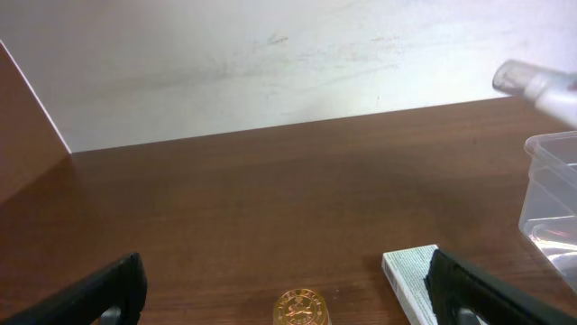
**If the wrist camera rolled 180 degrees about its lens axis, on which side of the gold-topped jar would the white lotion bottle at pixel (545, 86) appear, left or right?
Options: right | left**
left

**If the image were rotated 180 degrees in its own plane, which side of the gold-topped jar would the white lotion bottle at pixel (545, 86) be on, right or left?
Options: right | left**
left

